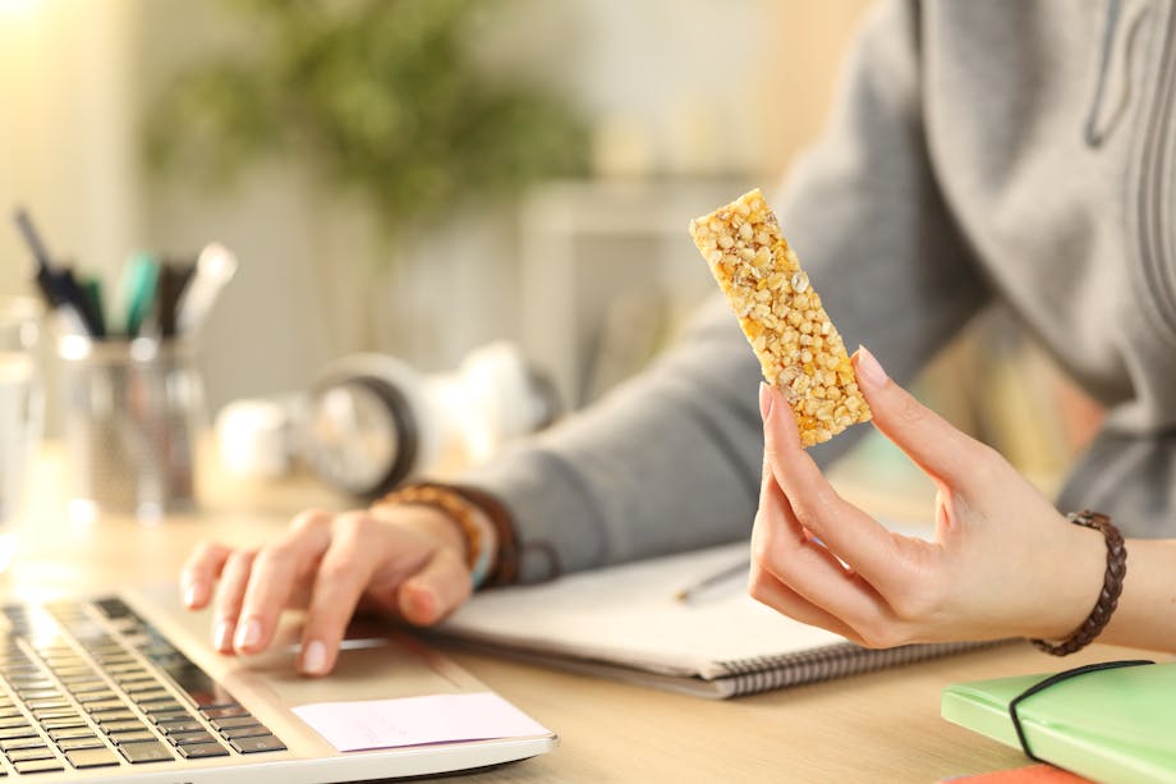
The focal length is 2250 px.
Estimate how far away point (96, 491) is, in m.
1.32
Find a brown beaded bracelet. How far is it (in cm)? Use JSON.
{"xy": [1106, 592], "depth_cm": 84.5}
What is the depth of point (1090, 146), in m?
1.13
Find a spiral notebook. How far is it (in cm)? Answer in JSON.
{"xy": [667, 631], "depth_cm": 97.0}
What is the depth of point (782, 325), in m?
0.83
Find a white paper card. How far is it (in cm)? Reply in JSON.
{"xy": [417, 720], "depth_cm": 86.3}
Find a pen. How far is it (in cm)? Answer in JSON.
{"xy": [54, 280], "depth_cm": 127.8}
